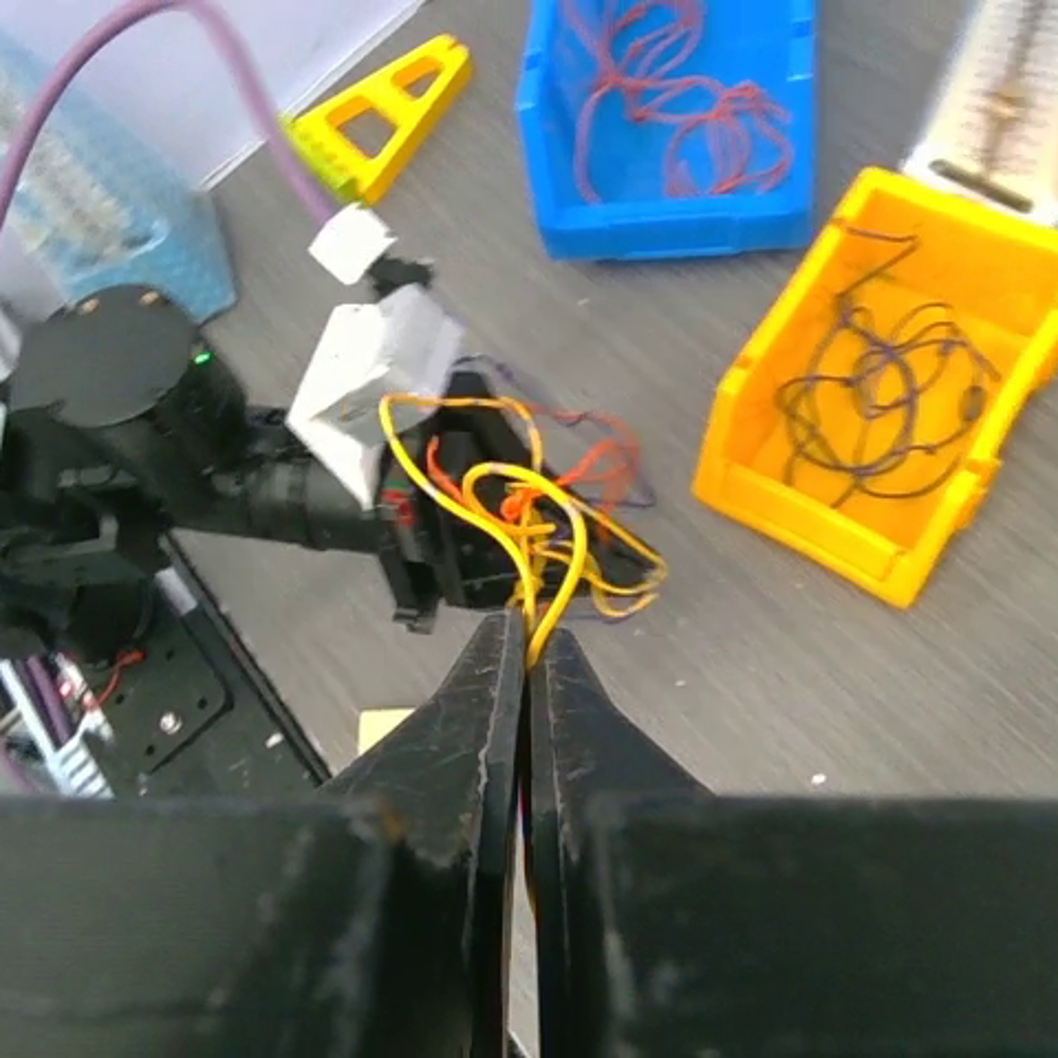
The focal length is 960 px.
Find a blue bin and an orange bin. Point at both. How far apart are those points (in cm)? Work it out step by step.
Blue bin: at (640, 225), depth ~ 52.9 cm
Orange bin: at (1010, 274), depth ~ 46.3 cm
Difference across the image ~ 18.0 cm
Depth difference = 52.9 - 46.3 = 6.6 cm
Straight-line distance = sqrt(difference across the image**2 + depth difference**2) = sqrt(18.0**2 + 6.6**2) = 19.2 cm
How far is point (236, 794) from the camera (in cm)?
52.8
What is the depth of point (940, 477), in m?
0.48
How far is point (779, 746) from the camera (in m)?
0.46
